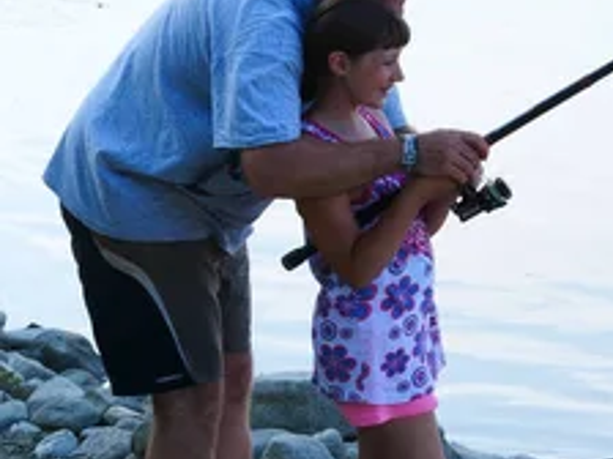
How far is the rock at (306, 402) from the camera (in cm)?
1199.2
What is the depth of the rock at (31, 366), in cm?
1295.3
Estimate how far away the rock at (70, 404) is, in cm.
1192.2
